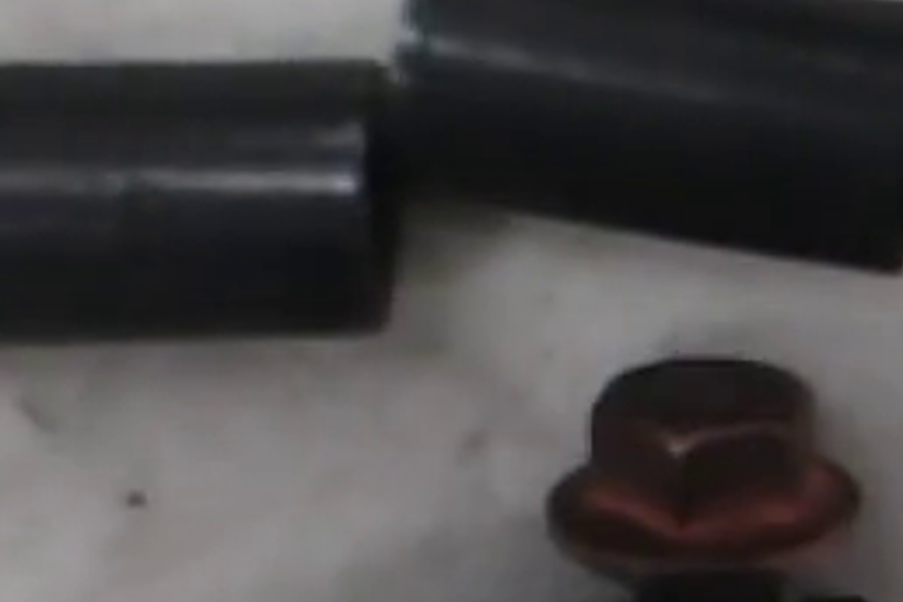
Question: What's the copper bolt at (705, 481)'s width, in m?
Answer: ~0.016 m

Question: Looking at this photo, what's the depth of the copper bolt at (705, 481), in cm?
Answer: ~9.6 cm

